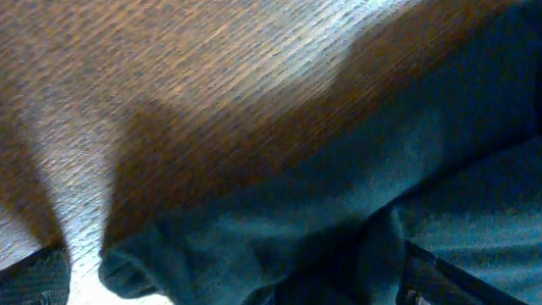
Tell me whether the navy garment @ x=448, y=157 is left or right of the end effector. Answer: right
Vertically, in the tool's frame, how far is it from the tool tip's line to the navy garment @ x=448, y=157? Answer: 3 centimetres up
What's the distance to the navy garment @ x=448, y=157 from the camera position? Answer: 10 centimetres
